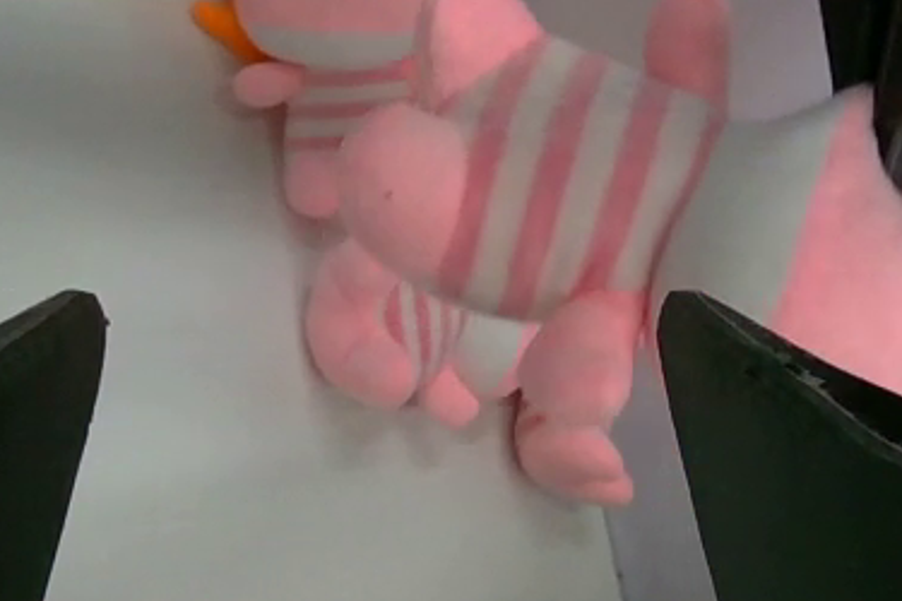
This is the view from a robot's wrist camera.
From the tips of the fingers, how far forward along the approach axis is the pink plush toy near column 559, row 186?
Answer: 7.2 centimeters
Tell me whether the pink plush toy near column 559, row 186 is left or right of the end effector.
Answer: Right
